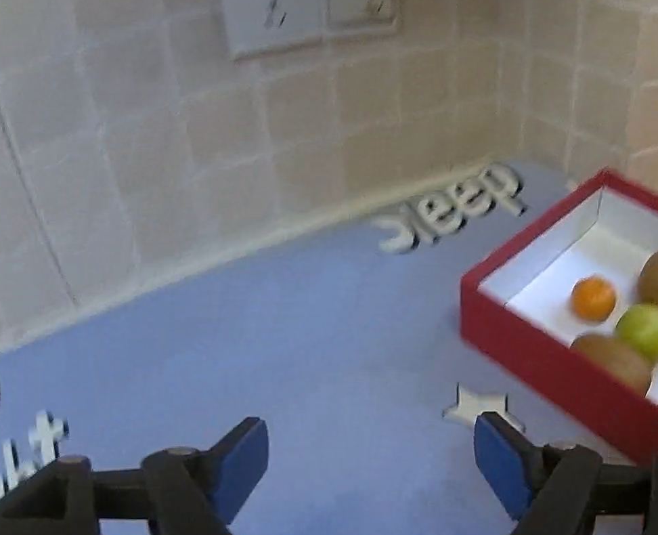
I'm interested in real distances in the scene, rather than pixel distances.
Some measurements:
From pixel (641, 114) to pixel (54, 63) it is 543 mm.
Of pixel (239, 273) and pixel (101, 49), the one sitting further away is pixel (239, 273).
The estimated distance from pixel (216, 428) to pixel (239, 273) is 188 mm.
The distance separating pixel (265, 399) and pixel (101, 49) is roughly 324 mm.
